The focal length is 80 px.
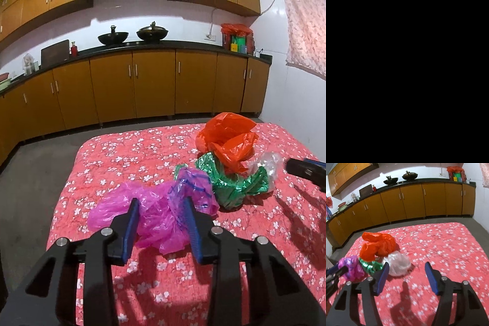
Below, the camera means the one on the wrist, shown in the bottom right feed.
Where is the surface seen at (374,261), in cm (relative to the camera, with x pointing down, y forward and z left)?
(3.6, 15.4, 7.2)

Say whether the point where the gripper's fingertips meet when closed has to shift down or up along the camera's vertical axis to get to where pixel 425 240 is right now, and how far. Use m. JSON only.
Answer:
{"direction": "up", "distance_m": 0.050}

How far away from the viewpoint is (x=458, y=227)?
0.254 meters

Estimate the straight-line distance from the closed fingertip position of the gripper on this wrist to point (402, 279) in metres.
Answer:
0.052

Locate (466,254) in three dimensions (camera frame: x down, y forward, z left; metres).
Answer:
(0.027, 0.163, -0.161)

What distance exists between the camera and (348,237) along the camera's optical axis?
63.10 inches

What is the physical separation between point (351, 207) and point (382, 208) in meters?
0.817

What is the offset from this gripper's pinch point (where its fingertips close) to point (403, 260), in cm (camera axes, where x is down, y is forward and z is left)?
(-0.4, 2.6, 0.9)

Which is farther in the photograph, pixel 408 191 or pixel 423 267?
pixel 408 191

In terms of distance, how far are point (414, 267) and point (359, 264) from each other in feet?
0.467

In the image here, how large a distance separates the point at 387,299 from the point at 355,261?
120 mm

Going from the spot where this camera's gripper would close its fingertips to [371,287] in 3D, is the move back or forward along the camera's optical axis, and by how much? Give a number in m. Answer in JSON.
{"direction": "back", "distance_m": 0.068}

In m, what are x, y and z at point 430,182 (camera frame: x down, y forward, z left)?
(-1.040, 0.929, -0.378)

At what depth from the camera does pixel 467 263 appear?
0.145 m

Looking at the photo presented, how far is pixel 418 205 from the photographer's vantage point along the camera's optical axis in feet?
4.133

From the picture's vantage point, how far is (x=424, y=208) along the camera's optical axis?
4.198 feet

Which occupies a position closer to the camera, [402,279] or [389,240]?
[402,279]

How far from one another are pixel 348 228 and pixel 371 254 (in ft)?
6.656

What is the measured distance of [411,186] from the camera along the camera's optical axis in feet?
3.372

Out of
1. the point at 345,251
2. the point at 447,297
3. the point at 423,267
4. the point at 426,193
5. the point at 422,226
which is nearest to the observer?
the point at 447,297

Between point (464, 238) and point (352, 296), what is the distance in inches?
11.85

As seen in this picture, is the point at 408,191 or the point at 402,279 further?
the point at 408,191

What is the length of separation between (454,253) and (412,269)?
12.1 centimetres

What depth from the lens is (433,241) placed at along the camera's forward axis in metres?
0.227

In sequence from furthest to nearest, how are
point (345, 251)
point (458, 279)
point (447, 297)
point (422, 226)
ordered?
1. point (345, 251)
2. point (422, 226)
3. point (458, 279)
4. point (447, 297)

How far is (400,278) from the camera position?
162 millimetres

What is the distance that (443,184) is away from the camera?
3.000 feet
